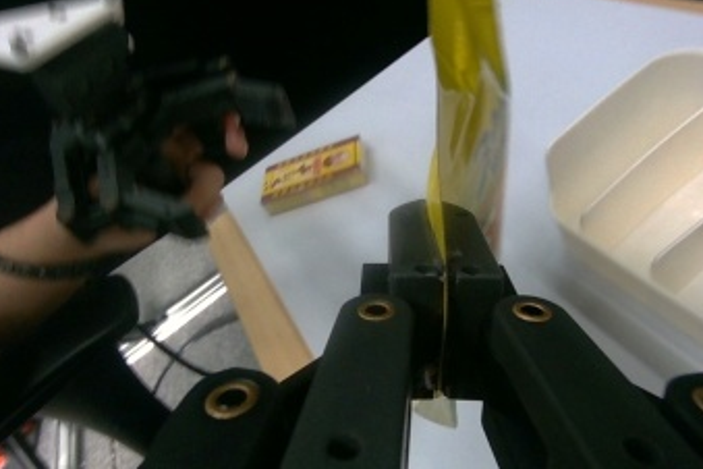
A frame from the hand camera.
Could you estimate how far the small yellow box is from the camera? Reply in plain English.
I'd say 49.4 cm.
Roughly how long would you say the small yellow box is? Reply in plain English.
I'd guess 12.2 cm.
